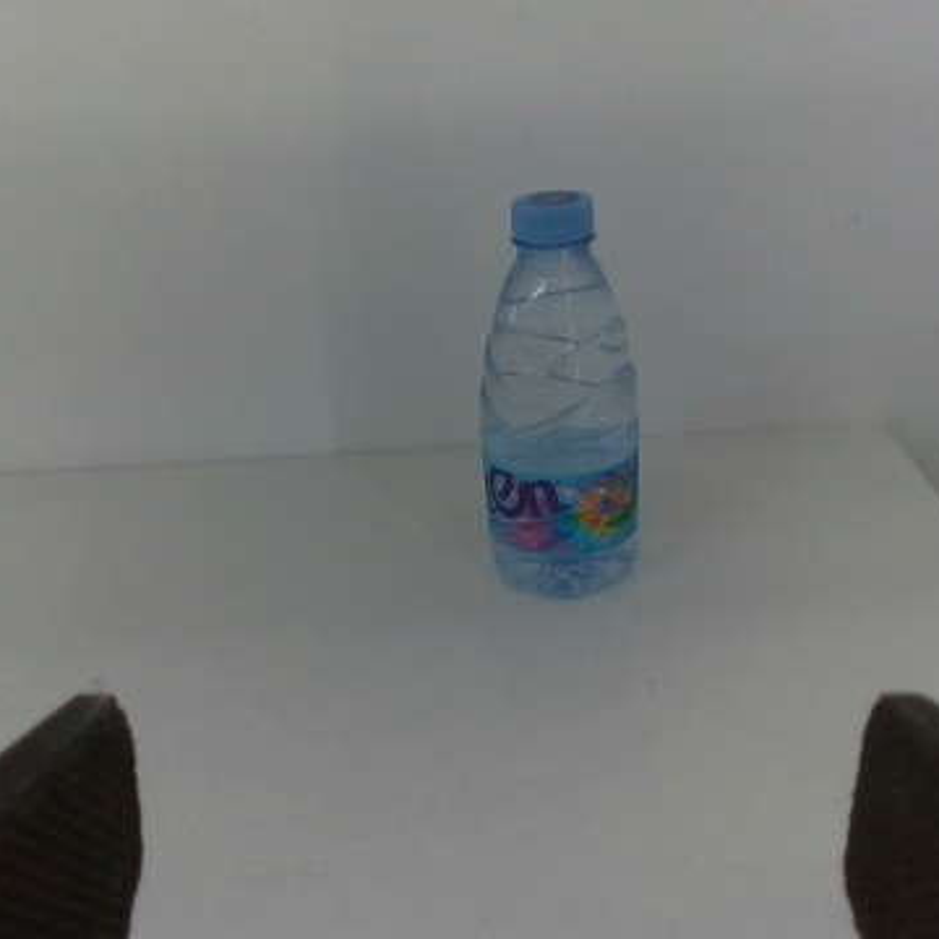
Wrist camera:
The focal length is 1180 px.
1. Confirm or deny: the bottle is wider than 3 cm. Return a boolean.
True
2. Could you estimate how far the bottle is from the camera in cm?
Around 46.5 cm.
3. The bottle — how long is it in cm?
Around 16.6 cm.
